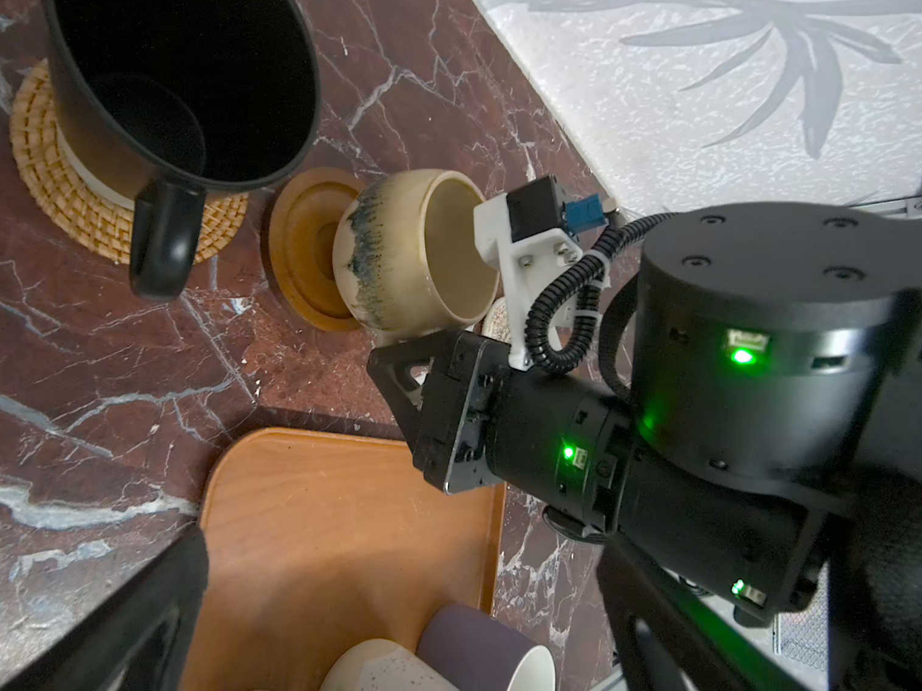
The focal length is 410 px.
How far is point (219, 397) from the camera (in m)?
0.245
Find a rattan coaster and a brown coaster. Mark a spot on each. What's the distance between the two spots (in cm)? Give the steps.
Rattan coaster: pixel (98, 222), depth ≈ 20.1 cm
Brown coaster: pixel (320, 192), depth ≈ 28.5 cm
Offset across the image ≈ 10.1 cm
Depth offset = 28.5 - 20.1 = 8.4 cm
Straight-line distance = √(offset across the image² + depth offset²) = √(10.1² + 8.4²) = 13.1 cm
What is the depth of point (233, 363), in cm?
25.1
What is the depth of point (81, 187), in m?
0.196
